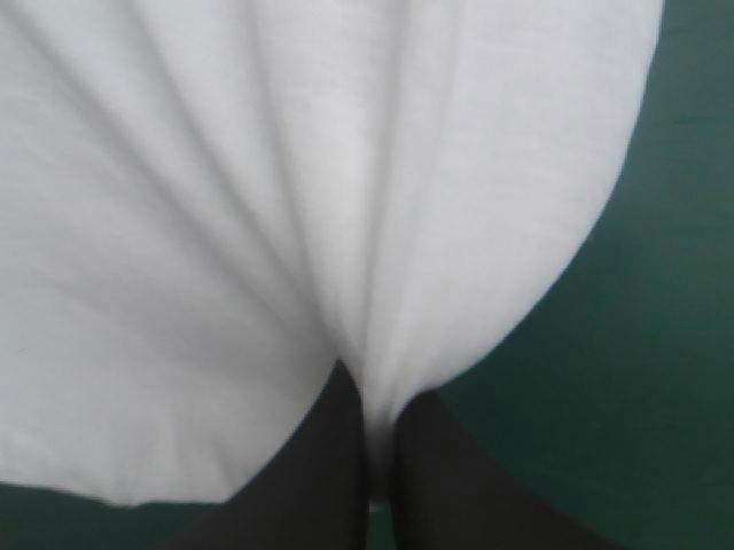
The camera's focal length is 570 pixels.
What distance separates point (162, 528) from the camera, in millimeters?
195 mm

Point (48, 374) is how far from the camera, in millimeters?
175 mm

Could you figure out which of point (690, 125) and point (22, 297) is farther away?
point (22, 297)

Guess how far point (436, 461) is from the lens. Use millimeters.
79 mm

Camera-to-point (548, 519) range, in millimeters?
64 mm

